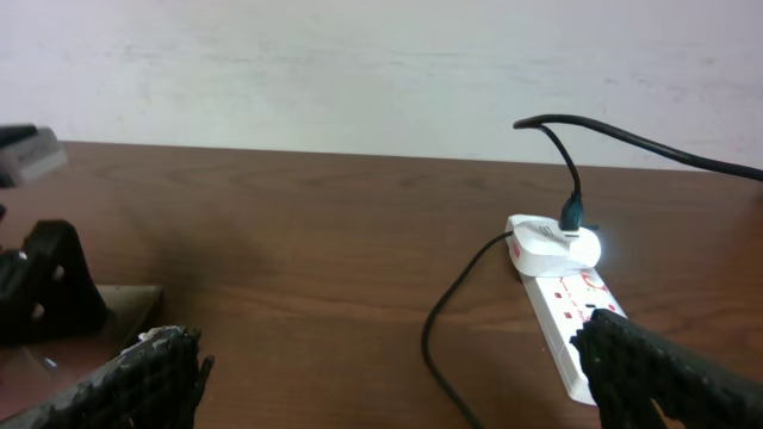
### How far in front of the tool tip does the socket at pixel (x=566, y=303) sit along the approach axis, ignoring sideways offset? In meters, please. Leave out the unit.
0.179

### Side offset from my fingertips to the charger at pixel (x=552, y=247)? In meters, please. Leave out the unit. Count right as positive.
0.150

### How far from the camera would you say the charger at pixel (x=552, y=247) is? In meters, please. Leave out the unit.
0.335

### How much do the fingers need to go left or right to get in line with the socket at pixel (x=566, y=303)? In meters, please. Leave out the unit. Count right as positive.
0.150

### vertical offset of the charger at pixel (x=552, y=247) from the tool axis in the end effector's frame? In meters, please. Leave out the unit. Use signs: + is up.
-0.095

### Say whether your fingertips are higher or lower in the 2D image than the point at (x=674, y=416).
higher

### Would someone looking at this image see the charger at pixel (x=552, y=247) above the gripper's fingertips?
yes

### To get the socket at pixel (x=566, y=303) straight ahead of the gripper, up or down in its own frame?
down

